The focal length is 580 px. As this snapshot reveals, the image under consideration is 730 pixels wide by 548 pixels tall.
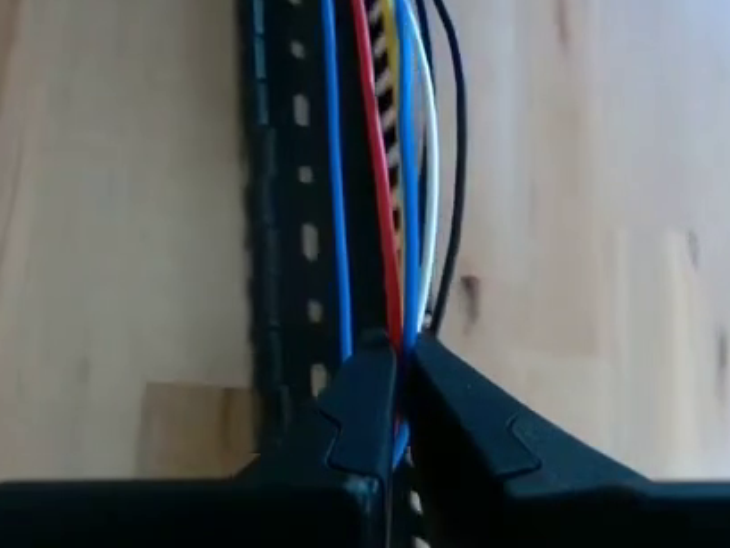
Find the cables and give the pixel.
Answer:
[389, 136]

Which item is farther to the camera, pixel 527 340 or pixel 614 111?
pixel 614 111

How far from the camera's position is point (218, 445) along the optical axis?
7.35 inches

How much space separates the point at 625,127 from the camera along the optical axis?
0.247m

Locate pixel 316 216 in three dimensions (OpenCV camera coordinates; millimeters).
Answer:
(-17, -19, 198)

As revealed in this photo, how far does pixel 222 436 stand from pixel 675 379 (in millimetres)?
176

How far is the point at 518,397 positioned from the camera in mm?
216

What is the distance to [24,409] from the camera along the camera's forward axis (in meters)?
0.174

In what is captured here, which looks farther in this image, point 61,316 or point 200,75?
point 200,75

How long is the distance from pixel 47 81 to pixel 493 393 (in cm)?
18.5

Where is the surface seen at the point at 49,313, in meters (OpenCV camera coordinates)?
(-0.099, 0.012, 0.180)

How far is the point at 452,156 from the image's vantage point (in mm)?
224

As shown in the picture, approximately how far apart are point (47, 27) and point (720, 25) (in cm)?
28.6

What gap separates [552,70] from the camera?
24.3 cm

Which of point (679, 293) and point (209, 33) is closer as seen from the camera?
point (209, 33)

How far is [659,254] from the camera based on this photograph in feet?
0.794

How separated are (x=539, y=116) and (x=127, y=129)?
6.23 inches

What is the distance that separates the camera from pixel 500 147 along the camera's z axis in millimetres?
230
